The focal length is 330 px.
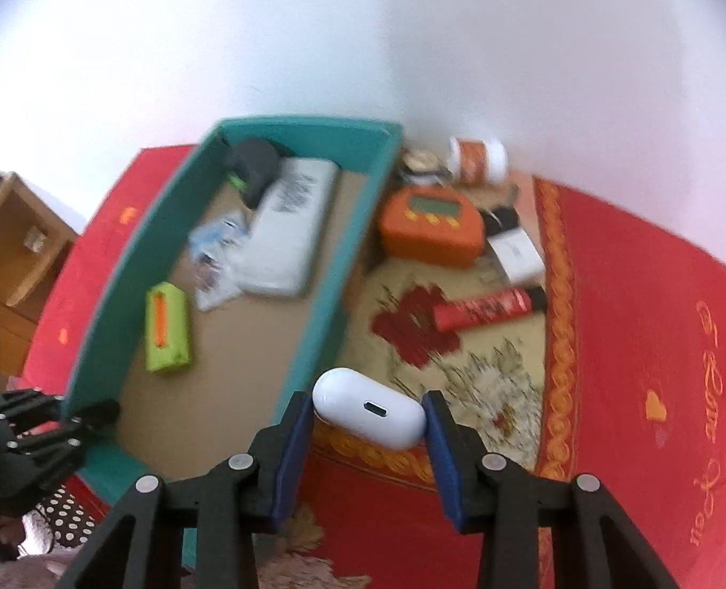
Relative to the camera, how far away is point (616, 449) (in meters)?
0.156

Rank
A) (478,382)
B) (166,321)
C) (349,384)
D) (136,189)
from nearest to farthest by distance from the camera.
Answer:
(349,384) < (478,382) < (166,321) < (136,189)

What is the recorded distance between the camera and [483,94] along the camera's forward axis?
211 mm

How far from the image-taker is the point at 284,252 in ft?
0.754

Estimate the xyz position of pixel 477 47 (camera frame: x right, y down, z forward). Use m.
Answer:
(0.081, -0.180, 0.176)

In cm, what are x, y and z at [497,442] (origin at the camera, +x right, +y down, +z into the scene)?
(8.4, 9.0, 17.5)

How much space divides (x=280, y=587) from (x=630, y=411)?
0.893 ft

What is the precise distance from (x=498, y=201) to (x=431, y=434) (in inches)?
8.57

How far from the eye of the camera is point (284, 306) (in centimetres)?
23.1

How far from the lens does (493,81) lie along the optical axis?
19.7 cm

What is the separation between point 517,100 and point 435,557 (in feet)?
1.070

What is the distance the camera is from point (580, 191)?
24.9 centimetres

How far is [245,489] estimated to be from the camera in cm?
6.7

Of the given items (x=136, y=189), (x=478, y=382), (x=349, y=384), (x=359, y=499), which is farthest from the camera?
(x=136, y=189)

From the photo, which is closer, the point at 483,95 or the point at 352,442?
the point at 352,442

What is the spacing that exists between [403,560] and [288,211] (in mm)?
259

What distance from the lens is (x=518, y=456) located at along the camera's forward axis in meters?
0.169

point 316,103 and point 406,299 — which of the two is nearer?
point 406,299

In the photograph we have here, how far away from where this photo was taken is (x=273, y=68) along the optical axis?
0.783 feet

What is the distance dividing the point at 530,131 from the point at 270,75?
23.5 cm

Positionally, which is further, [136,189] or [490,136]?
[136,189]

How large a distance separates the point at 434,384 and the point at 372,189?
0.130 metres

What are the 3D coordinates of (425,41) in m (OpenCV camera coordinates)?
(0.045, -0.188, 0.186)
